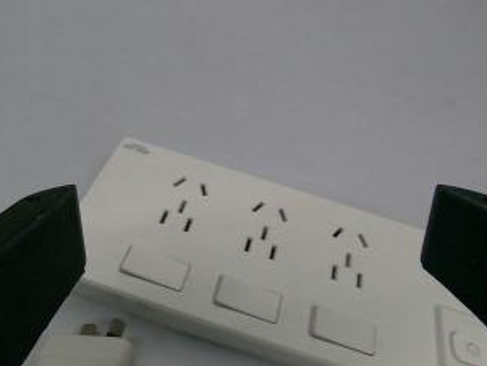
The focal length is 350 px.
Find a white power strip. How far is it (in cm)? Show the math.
Location: (261, 268)
Edges: (274, 359), (326, 201)
Span in pixels = sqrt((326 - 274)**2 + (359 - 201)**2) = 166 px
Actual span ~ 8.6 cm
Depth = focal length * actual span / span in pixels = 350 * 8.6 / 166 = 18.1 cm
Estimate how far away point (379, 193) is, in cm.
23.5
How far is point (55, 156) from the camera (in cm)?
22.0
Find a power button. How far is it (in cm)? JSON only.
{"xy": [471, 350], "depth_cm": 15.6}
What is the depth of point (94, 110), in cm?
24.6
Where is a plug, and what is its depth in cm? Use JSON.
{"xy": [84, 360], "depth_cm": 12.5}
